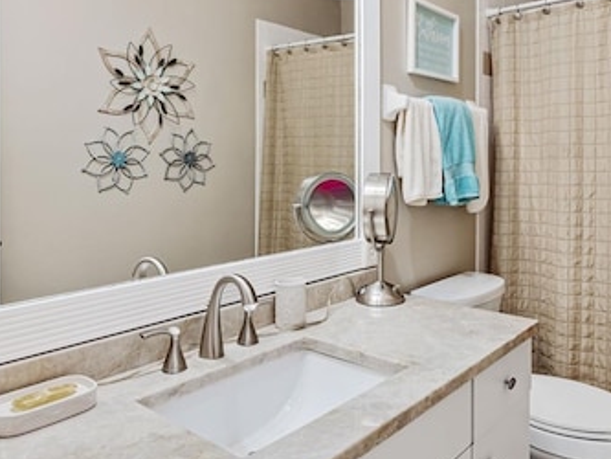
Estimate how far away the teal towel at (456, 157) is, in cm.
192.4
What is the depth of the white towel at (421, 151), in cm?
176.5
